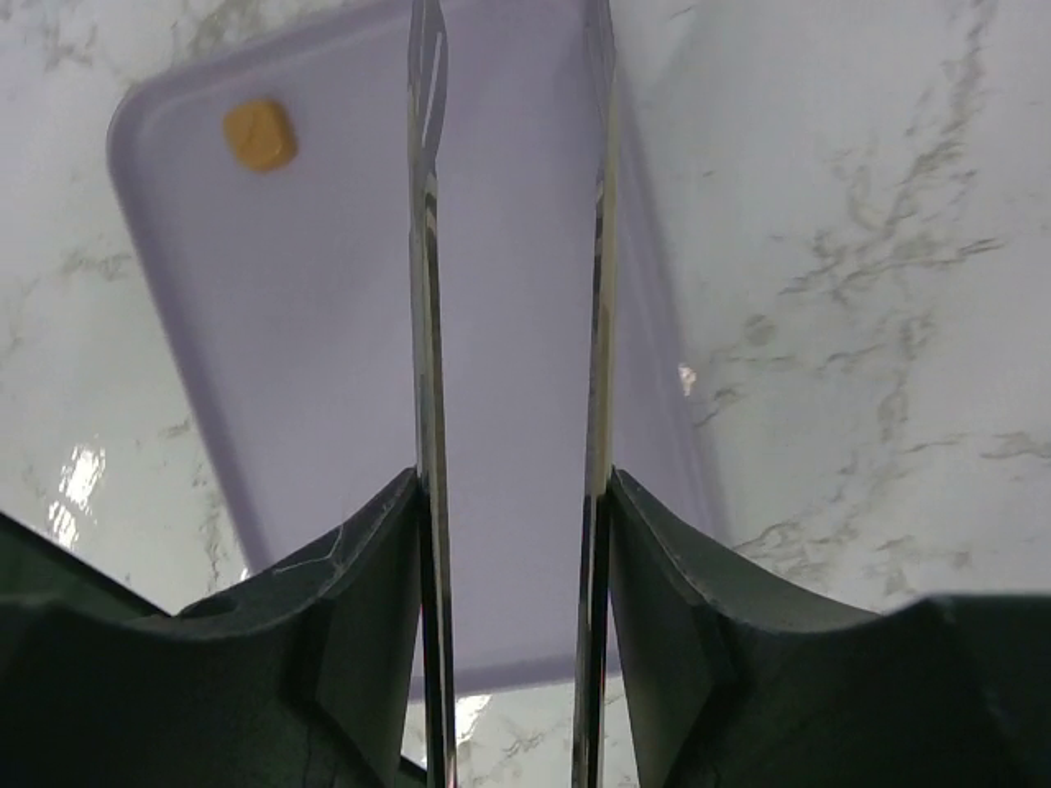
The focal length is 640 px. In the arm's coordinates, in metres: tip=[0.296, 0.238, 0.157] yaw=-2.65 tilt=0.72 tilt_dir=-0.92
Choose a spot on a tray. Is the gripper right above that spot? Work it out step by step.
Tray: at (279, 270)
Going straight down, the gripper lands at: (560, 393)
Error right in the picture ≈ -0.127 m
Error up in the picture ≈ 0.055 m
Picture right, in the arm's axes = (cos(yaw), sin(yaw)) = (cos(-2.65), sin(-2.65)) = (-0.882, -0.472)
Picture up, in the arm's axes = (-sin(yaw), cos(yaw)) = (0.472, -0.882)
Move = error right · picture right + error up · picture up = -0.127 · (-0.882, -0.472) + 0.055 · (0.472, -0.882) = (0.138, 0.011) m
New position = tip + move = (0.296, 0.238) + (0.138, 0.011) = (0.434, 0.249) m
Distance to move = √(0.138² + 0.011²) = 0.138 m
Lined up (within 0.02 m)? 0.138 ≥ 0.02, so no
